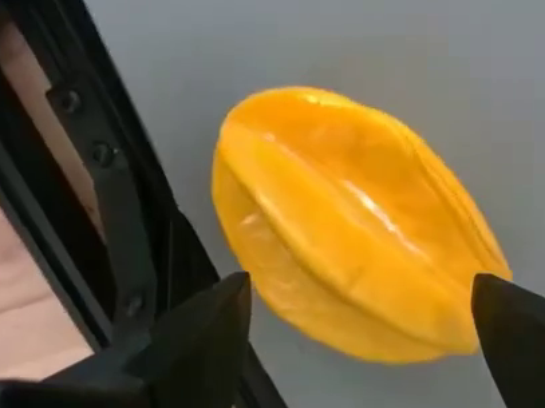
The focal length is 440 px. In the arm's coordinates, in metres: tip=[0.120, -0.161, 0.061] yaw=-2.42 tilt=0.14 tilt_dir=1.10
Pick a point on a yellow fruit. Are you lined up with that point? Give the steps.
Yellow fruit: at (352, 225)
Where the gripper would land: (364, 286)
Gap right in the image: about -0.004 m
Gap up in the image: about 0.013 m
Image right, in the arm's axes = (cos(yaw), sin(yaw)) = (cos(-2.42), sin(-2.42)) = (-0.751, -0.661)
Image up, in the arm's axes = (-sin(yaw), cos(yaw)) = (0.661, -0.751)
Move = gap right * image right + gap up * image up = -0.004 * (-0.751, -0.661) + 0.013 * (0.661, -0.751) = (0.012, -0.007) m
Goal = tip + move = (0.120, -0.161) + (0.012, -0.007) = (0.132, -0.168) m
Distance to move = sqrt(0.012^2 + (-0.007)^2) = 0.014 m
Lined up (within 0.02 m)? 0.014 < 0.02, so yes
